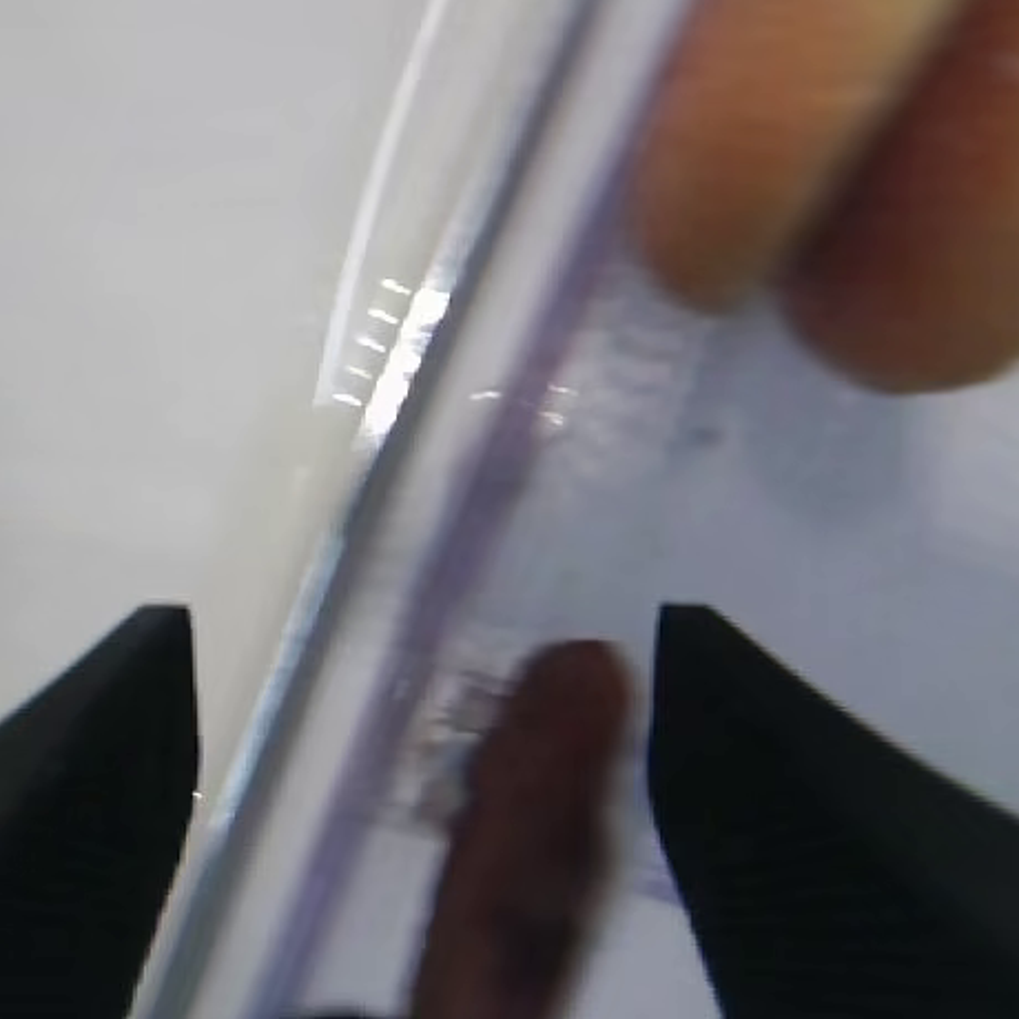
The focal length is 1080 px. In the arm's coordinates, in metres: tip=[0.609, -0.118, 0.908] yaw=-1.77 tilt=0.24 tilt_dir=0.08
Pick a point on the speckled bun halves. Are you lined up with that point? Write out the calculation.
Speckled bun halves: pixel (820, 156)
Where the gripper would land: (457, 523)
Gap right in the image ~ 0.039 m
Gap up in the image ~ 0.064 m
Image right, in the arm's axes = (cos(yaw), sin(yaw)) = (cos(-1.77), sin(-1.77)) = (-0.198, -0.980)
Image up, in the arm's axes = (-sin(yaw), cos(yaw)) = (0.980, -0.198)
Move = gap right * image right + gap up * image up = 0.039 * (-0.198, -0.980) + 0.064 * (0.980, -0.198) = (0.055, -0.051) m
Goal = tip + move = (0.609, -0.118) + (0.055, -0.051) = (0.664, -0.169) m
Distance to move = sqrt(0.055**2 + (-0.051)**2) = 0.075 m
Lined up (within 0.02 m)? 0.075 >= 0.02, so no
